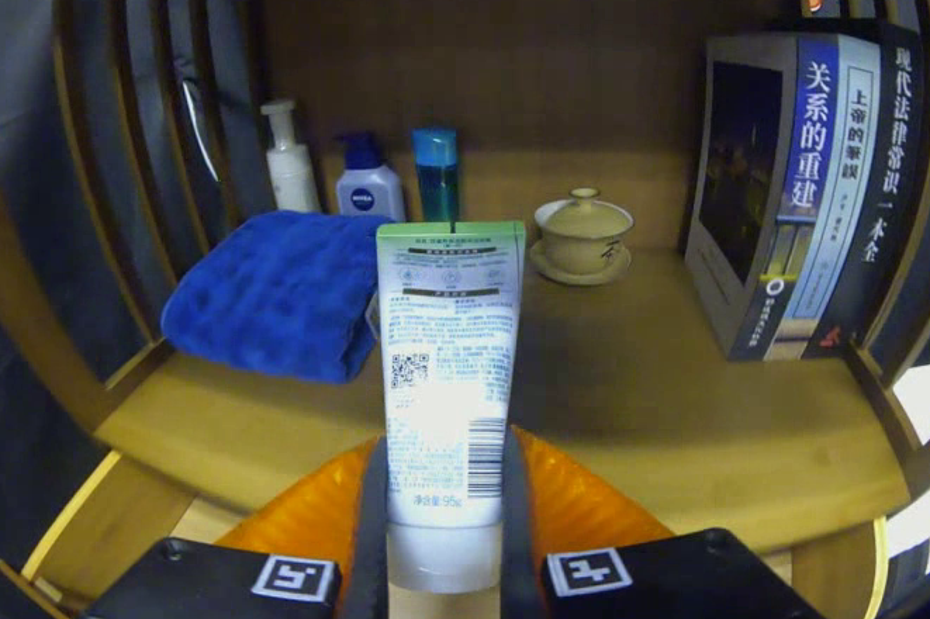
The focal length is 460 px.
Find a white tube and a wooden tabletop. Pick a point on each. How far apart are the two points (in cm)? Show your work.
White tube: pixel (448, 393), depth ≈ 12.2 cm
Wooden tabletop: pixel (660, 407), depth ≈ 29.3 cm
Difference in the image plane ≈ 17.8 cm
Depth difference = 29.3 - 12.2 = 17.1 cm
Distance = √(difference in the image plane² + depth difference²) = √(17.8² + 17.1²) = 24.7 cm
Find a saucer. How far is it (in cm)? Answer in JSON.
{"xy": [601, 277], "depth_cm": 43.2}
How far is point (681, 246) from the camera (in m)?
0.466
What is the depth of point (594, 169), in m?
0.447
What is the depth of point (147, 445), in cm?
27.7
